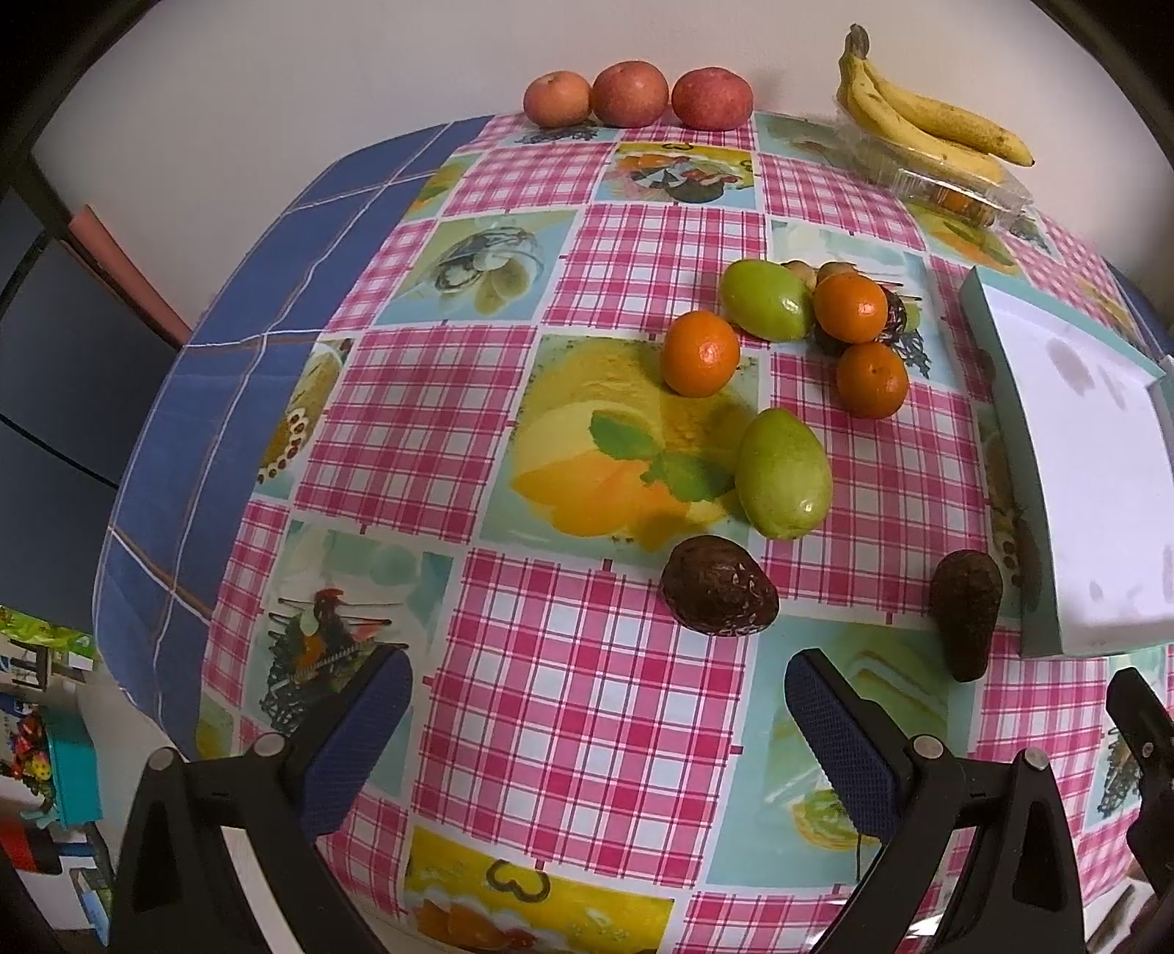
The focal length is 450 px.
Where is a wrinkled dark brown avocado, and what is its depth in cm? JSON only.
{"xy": [715, 588], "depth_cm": 14.6}
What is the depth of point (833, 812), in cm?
13.5
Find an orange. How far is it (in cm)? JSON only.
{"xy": [698, 352], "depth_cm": 17.7}
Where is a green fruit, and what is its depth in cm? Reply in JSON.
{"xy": [780, 475], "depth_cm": 15.3}
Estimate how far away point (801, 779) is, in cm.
14.3
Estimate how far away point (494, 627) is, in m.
0.182
